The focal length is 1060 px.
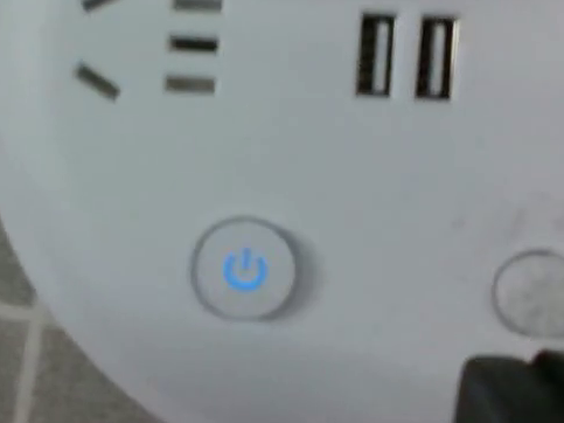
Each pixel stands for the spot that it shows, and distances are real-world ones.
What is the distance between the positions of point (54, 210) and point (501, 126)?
0.221ft

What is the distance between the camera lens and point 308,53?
159mm

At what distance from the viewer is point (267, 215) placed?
0.159 metres

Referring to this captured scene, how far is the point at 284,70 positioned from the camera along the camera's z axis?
0.159 m

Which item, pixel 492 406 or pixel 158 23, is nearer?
pixel 492 406

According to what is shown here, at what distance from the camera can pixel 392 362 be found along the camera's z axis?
0.159m

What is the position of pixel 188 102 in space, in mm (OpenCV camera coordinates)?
(-14, -16, 159)

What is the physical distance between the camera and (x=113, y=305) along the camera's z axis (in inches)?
6.25

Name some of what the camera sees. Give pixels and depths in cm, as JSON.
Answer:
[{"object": "plain grey button", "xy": [544, 293], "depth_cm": 15.9}, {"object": "blue-lit power button", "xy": [245, 270], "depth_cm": 15.7}]

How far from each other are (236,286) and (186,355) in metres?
0.013

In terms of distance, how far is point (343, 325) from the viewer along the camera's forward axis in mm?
159

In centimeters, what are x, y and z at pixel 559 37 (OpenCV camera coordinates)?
(4.0, -2.5, 15.8)

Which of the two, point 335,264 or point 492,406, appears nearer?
point 492,406

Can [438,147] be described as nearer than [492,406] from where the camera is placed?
No

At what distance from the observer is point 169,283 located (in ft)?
0.520

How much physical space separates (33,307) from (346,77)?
0.233 feet

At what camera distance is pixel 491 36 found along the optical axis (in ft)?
0.520

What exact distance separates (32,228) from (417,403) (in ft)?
0.206
